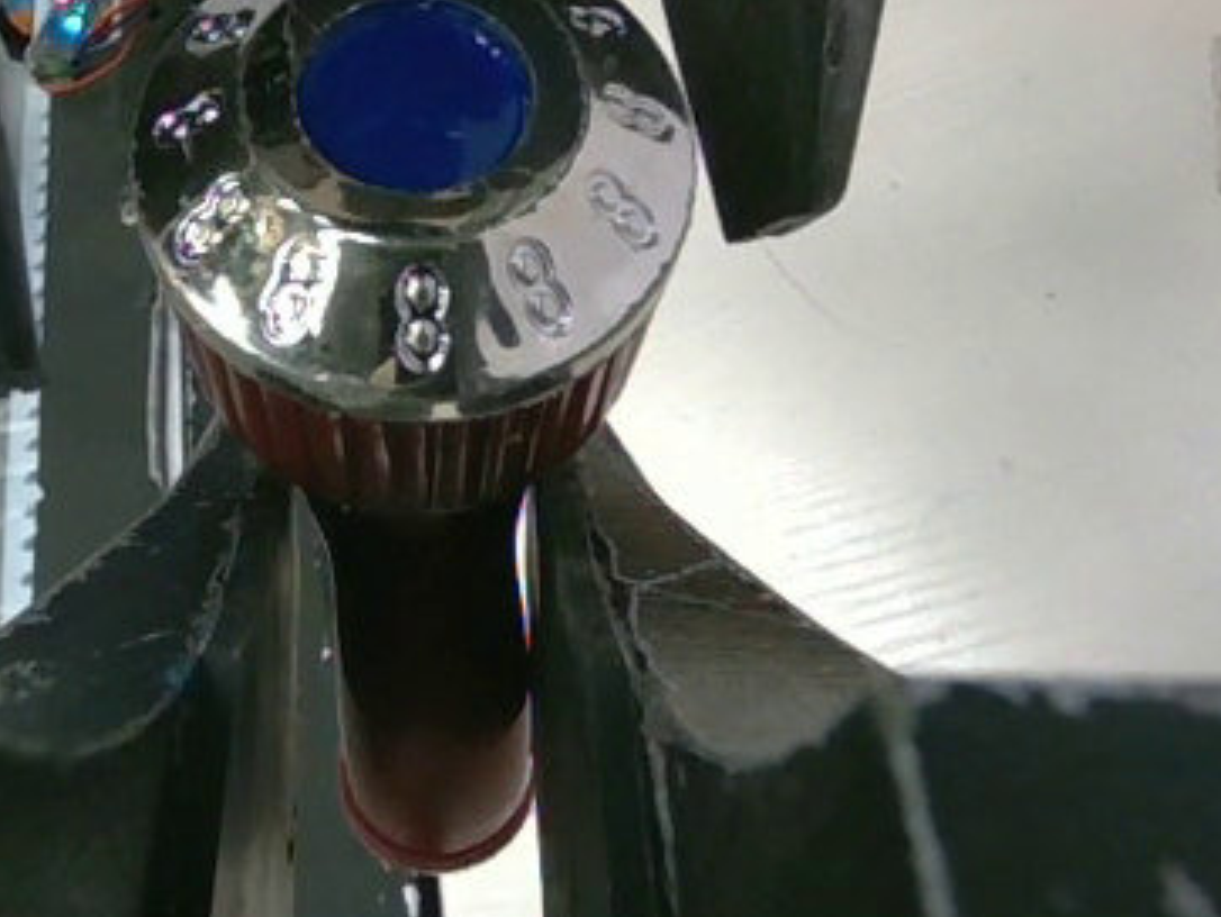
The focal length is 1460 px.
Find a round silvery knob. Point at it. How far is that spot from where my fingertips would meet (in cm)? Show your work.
Where the fingertips would meet: pixel (422, 409), depth ≈ 15.0 cm
Round silvery knob: pixel (419, 136), depth ≈ 9.4 cm
Ahead = object depth − fingertip depth = 9.4 − 15.0 = -5.6 cm
Right of the fingertips ≈ 0.0 cm
Down from the fingertips ≈ -2.4 cm
Distance = √(ahead² + right² + down²) = √((-5.6)² + 0.0² + (-2.4)²) = 6.1 cm
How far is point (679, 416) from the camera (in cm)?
36.9
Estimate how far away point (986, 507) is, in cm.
32.6
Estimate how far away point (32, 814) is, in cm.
4.5
